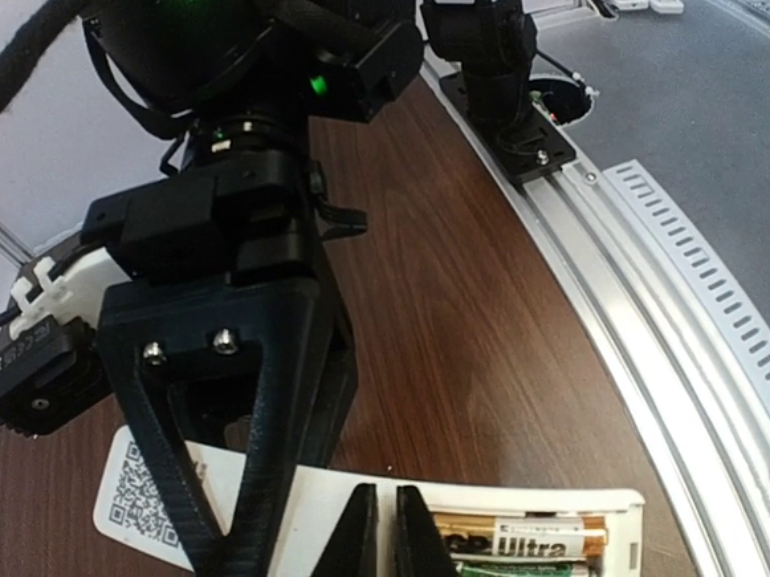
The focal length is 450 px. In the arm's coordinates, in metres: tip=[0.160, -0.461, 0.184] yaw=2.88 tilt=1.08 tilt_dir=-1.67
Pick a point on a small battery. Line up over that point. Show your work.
Small battery: pixel (472, 536)
Where the gripper would land: (474, 533)
Gap right in the image ≈ 0.018 m
Gap up in the image ≈ -0.008 m
Image right, in the arm's axes = (cos(yaw), sin(yaw)) = (cos(2.88), sin(2.88)) = (-0.966, 0.259)
Image up, in the arm's axes = (-sin(yaw), cos(yaw)) = (-0.259, -0.966)
Move = gap right × image right + gap up × image up = 0.018 × (-0.966, 0.259) + (-0.008) × (-0.259, -0.966) = (-0.015, 0.012) m
New position = tip + move = (0.160, -0.461) + (-0.015, 0.012) = (0.145, -0.449) m
Distance to move = √((-0.015)² + 0.012²) = 0.019 m
Lined up already (within 0.02 m)? 0.019 < 0.02, so yes
